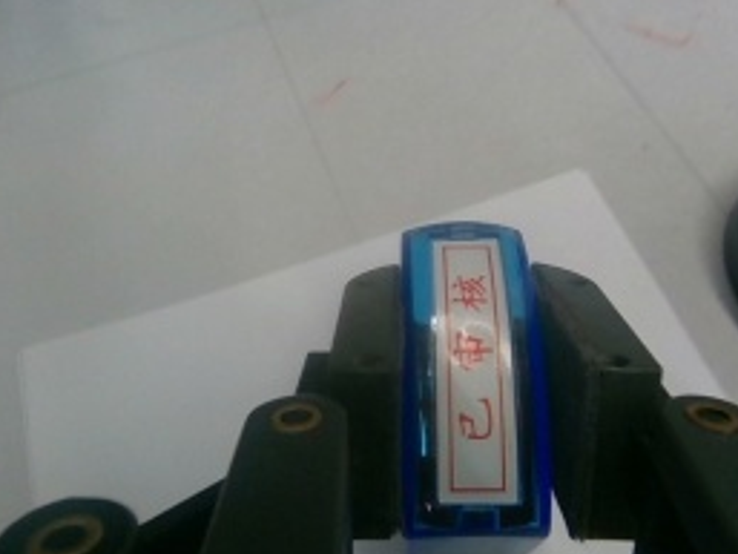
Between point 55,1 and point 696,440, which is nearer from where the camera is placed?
point 696,440

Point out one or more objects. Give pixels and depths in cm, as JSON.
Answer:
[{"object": "blue stamp", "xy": [478, 400], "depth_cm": 8.1}]

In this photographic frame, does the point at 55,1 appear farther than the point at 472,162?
Yes

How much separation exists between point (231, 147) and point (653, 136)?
11.9 centimetres

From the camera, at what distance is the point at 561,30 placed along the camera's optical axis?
0.193 metres

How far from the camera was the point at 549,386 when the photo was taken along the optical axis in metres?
0.084

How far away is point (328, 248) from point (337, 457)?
0.336 ft

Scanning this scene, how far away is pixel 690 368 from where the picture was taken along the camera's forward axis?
0.138 metres

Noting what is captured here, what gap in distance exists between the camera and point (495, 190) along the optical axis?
16.6 cm

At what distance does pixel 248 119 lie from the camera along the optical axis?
0.610ft

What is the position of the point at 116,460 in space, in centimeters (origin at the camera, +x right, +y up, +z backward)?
(-5.5, -4.1, -14.1)

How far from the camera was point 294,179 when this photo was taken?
0.174 meters

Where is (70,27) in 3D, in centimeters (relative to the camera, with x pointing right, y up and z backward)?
(-9.7, 8.2, -21.1)

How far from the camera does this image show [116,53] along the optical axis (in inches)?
8.01

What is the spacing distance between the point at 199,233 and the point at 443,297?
9.8 centimetres

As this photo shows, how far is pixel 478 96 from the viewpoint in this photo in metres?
0.183

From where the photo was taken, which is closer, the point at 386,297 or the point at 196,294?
the point at 386,297

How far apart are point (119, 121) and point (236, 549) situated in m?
0.166
